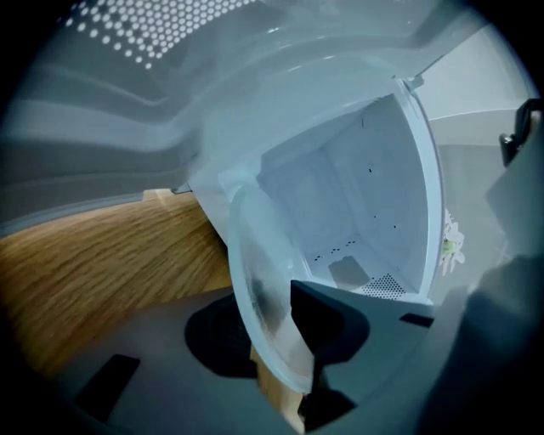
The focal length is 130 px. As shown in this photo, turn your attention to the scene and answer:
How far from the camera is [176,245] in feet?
0.278

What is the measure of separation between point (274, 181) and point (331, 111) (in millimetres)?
237

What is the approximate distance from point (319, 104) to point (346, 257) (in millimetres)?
327

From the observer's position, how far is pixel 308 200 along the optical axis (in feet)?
1.059

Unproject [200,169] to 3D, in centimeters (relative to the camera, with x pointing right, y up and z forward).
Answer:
(-5.2, 3.6, 8.2)

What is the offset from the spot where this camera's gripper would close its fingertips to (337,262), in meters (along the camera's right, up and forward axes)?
(0.157, -0.059, 0.186)

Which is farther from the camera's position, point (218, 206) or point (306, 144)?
point (306, 144)

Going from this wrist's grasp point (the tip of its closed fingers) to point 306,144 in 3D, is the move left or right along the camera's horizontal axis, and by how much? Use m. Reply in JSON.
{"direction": "right", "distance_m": 0.060}

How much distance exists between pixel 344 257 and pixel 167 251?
353mm

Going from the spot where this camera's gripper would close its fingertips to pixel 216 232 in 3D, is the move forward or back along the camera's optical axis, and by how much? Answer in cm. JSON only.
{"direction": "forward", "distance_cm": 2.5}

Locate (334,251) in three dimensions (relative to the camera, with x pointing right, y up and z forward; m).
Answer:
(0.177, -0.092, 0.342)

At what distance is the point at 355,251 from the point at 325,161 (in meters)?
0.240

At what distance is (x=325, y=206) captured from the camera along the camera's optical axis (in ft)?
1.058

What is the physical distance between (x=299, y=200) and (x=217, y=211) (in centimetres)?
25.6

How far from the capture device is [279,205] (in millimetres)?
334

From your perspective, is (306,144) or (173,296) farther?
(306,144)

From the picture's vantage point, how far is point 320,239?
1.156 feet

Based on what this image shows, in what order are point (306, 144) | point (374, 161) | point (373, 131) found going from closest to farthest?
1. point (373, 131)
2. point (374, 161)
3. point (306, 144)

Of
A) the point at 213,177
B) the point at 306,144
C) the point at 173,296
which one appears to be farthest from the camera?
the point at 306,144

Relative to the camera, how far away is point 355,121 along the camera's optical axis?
0.405 ft

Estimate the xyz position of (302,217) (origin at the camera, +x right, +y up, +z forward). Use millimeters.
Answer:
(79, 5, 338)

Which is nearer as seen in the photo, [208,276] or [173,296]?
[173,296]

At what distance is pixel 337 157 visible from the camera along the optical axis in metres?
0.252

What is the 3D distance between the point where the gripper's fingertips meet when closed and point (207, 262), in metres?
0.068

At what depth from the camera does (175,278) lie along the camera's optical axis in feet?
0.235

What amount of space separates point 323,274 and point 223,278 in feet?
0.846

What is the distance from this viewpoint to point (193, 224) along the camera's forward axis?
11.0cm
